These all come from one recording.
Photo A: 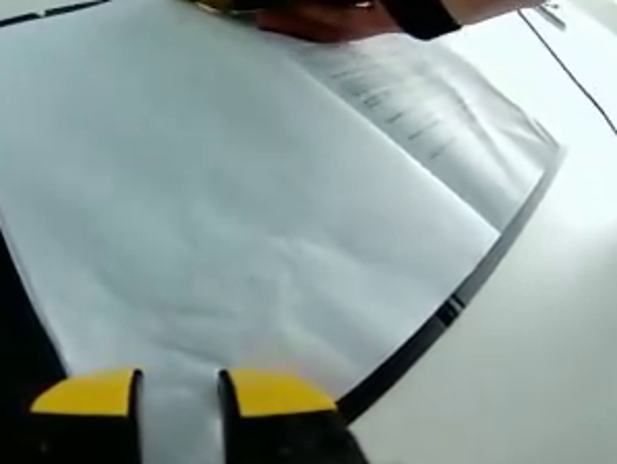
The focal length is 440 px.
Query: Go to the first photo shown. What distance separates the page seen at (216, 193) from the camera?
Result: 0.176 metres
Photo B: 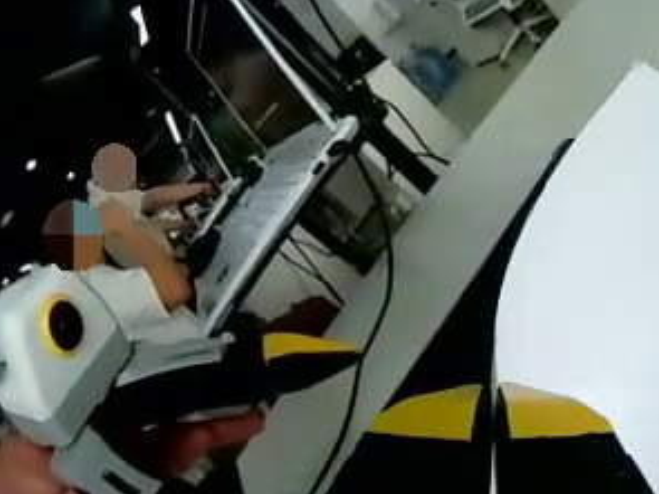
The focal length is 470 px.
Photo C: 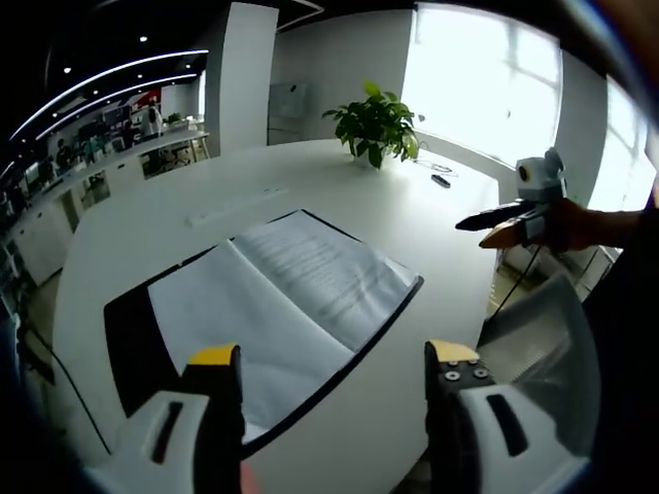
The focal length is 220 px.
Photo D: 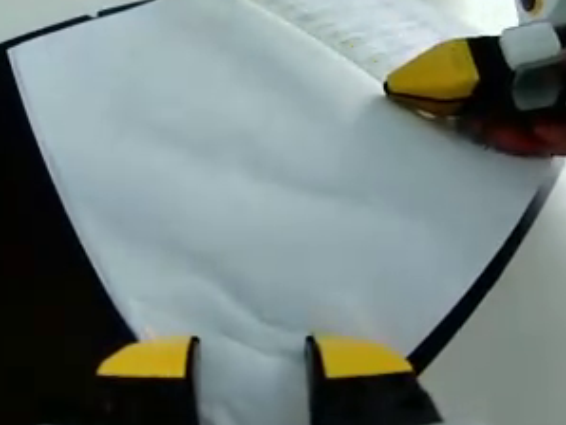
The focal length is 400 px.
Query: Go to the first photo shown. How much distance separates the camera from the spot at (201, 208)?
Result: 0.169 metres
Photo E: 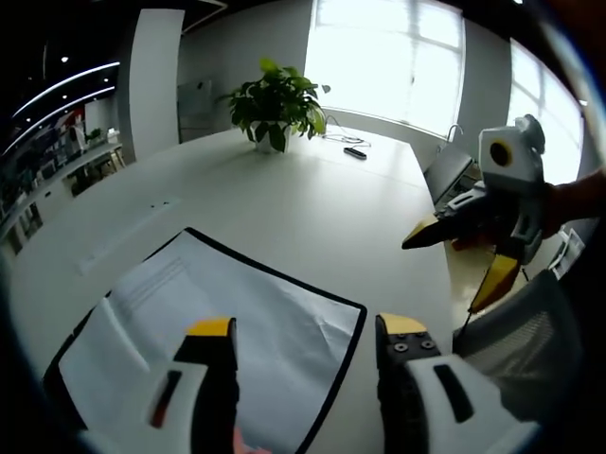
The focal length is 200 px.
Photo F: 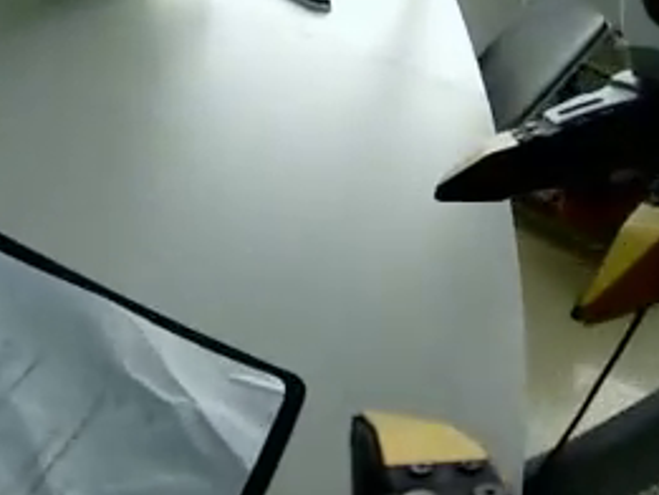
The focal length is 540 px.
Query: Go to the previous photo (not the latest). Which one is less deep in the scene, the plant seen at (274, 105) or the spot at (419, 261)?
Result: the spot at (419, 261)
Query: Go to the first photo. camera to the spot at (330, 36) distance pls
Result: 0.279 metres
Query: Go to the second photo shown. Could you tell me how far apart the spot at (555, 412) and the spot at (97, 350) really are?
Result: 0.208 metres
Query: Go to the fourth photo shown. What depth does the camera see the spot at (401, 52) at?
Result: 0.262 metres
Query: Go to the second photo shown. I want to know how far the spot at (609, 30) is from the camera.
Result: 0.436 metres
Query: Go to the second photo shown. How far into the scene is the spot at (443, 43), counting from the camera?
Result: 3.461 metres
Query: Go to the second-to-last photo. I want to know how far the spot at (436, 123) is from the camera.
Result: 1.618 metres
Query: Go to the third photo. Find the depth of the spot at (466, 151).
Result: 1.768 metres
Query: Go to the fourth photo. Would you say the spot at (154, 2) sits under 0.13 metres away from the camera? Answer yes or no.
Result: no
